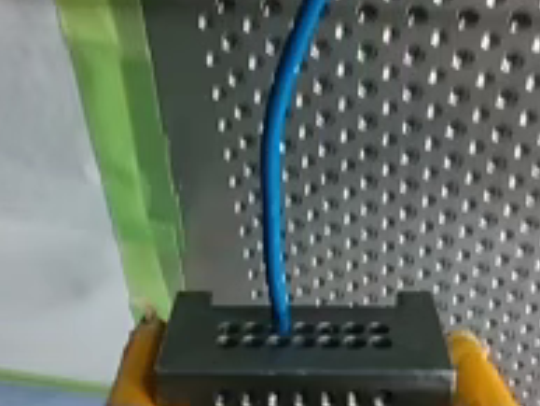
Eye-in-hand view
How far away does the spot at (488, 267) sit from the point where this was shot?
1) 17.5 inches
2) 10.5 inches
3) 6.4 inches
1) 17.5 inches
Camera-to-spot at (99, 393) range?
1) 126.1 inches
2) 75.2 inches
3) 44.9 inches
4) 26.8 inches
4) 26.8 inches
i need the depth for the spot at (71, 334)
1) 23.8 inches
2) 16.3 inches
1) 23.8 inches
